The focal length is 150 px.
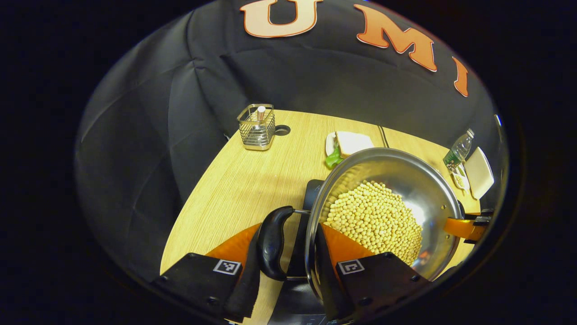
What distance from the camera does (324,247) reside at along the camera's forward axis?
0.098 meters

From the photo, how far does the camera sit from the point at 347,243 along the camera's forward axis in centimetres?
10.0

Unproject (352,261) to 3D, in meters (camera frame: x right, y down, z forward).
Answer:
(0.044, 0.073, 0.069)

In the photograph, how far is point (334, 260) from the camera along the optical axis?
7.9 centimetres

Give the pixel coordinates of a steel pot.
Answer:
(405,180)

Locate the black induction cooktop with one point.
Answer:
(313, 190)

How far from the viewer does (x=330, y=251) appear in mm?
92

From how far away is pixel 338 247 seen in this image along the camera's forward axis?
96mm

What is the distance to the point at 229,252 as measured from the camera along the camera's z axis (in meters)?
0.088

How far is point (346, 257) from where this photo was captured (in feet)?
0.263

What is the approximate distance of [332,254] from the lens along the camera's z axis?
8.7cm
